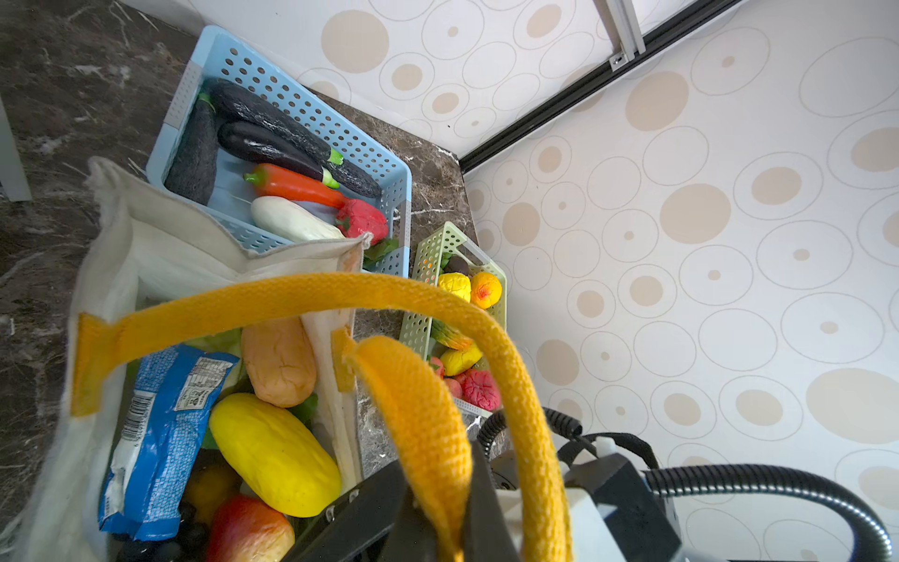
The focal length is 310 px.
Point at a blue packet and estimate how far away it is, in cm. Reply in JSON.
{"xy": [156, 438], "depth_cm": 22.6}
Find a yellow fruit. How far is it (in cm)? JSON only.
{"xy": [275, 454], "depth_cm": 26.0}
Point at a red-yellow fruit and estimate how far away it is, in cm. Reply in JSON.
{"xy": [248, 530], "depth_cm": 24.7}
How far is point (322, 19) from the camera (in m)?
0.447
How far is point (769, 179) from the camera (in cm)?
53.2
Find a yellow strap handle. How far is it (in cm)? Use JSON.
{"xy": [423, 413], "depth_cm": 7.7}
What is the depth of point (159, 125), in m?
0.352
